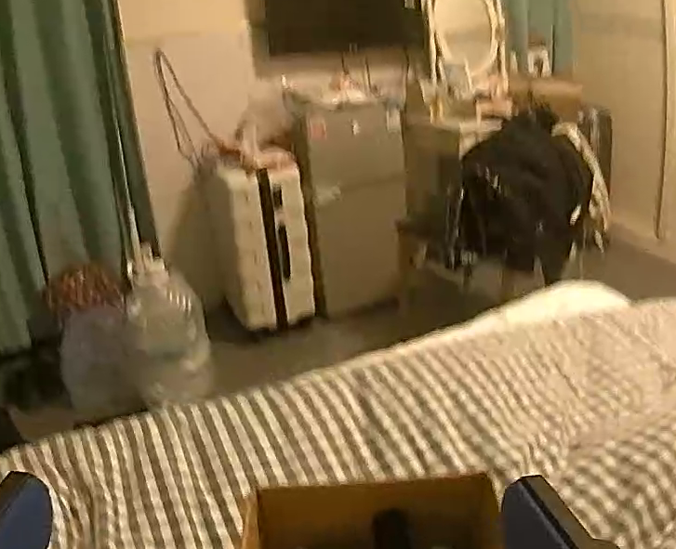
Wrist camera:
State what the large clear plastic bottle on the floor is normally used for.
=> Holding water
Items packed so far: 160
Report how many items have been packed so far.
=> 160 items
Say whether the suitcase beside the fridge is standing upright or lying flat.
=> The suitcase is standing upright.
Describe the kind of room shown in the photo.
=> It is a bedroom with a checkered cover spread across the foreground.
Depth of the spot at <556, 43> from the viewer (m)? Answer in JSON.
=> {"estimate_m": 2.76}
